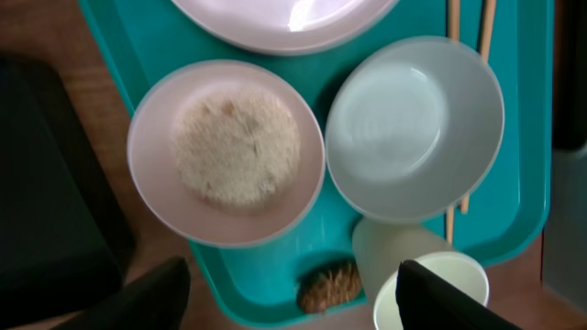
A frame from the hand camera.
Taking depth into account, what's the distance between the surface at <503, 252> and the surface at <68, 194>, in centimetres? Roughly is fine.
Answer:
38 cm
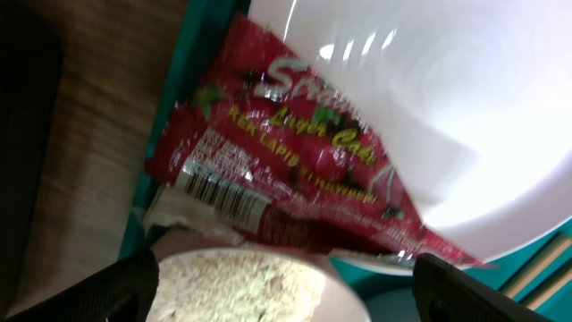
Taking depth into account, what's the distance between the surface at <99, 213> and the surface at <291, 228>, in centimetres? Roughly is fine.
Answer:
10 cm
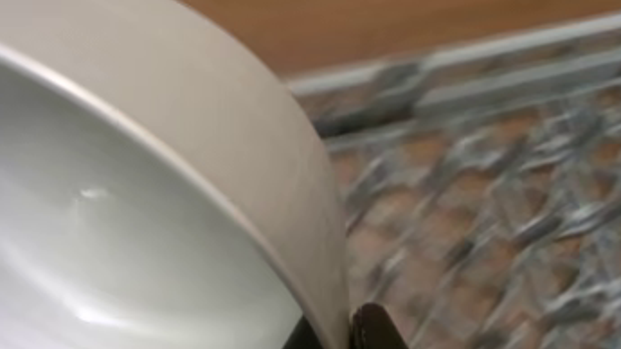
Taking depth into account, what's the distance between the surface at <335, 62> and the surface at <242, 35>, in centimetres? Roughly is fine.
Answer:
8 cm
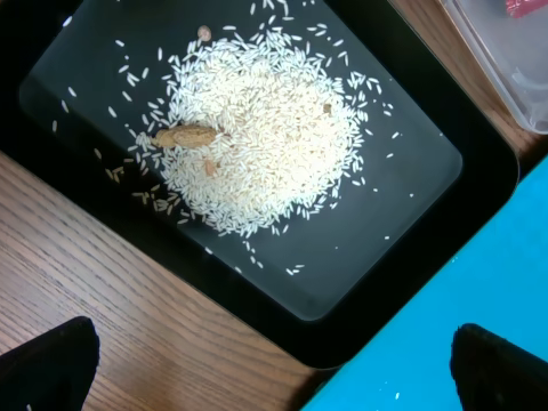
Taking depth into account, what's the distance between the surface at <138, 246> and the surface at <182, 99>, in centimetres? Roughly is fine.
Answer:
9 cm
